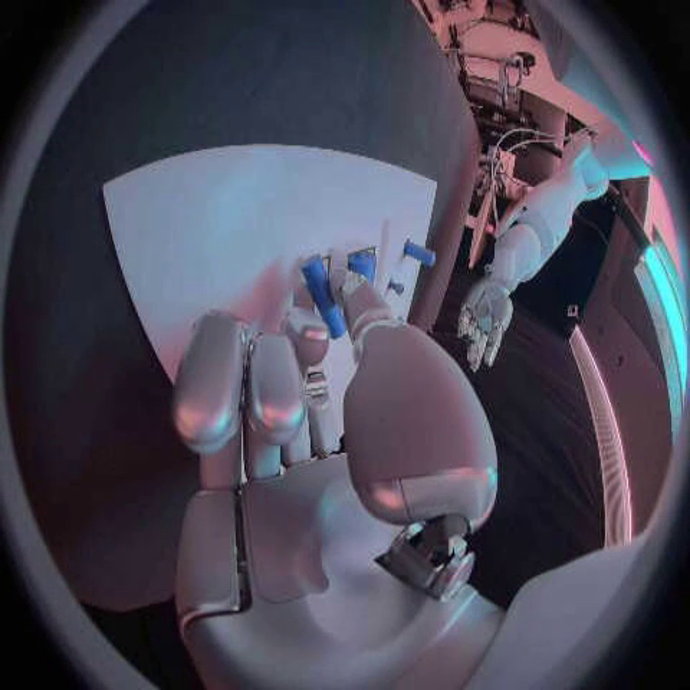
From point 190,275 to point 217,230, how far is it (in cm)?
2.6

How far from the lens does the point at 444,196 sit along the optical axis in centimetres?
32.4

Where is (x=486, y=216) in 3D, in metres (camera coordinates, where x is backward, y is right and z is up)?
(-1.206, 1.201, 0.849)

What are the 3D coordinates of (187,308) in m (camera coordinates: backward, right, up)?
(-0.093, -0.091, 0.017)

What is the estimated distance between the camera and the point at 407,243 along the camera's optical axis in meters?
0.250

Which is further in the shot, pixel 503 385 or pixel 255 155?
pixel 503 385

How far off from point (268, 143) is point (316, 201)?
0.052m

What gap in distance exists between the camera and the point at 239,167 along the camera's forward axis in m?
0.084

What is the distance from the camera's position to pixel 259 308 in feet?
0.438

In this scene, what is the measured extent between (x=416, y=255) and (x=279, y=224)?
0.194 metres

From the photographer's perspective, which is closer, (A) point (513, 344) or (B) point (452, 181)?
(B) point (452, 181)

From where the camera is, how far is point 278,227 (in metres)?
0.119

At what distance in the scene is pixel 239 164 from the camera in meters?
0.083

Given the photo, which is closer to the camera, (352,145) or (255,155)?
(255,155)

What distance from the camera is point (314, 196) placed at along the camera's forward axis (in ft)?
0.422

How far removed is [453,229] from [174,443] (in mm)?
659

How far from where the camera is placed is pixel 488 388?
101.9 cm

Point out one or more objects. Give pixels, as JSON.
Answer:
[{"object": "small blue peg", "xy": [321, 295]}]
